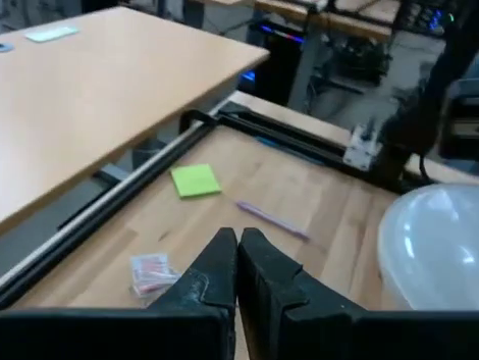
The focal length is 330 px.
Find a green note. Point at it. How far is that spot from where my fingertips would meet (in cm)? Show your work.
Where the fingertips would meet: pixel (238, 244), depth ~ 11.0 cm
Green note: pixel (196, 182), depth ~ 59.6 cm
Forward = object depth - fingertip depth = 59.6 - 11.0 = 48.6 cm
Right of the fingertips ~ -3.1 cm
Down from the fingertips ~ -2.7 cm
Distance = sqrt(forward**2 + right**2 + down**2) = sqrt(48.6**2 + (-3.1)**2 + (-2.7)**2) = 48.8 cm
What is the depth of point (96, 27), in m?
1.233
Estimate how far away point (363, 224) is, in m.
0.568
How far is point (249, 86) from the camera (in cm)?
243.0
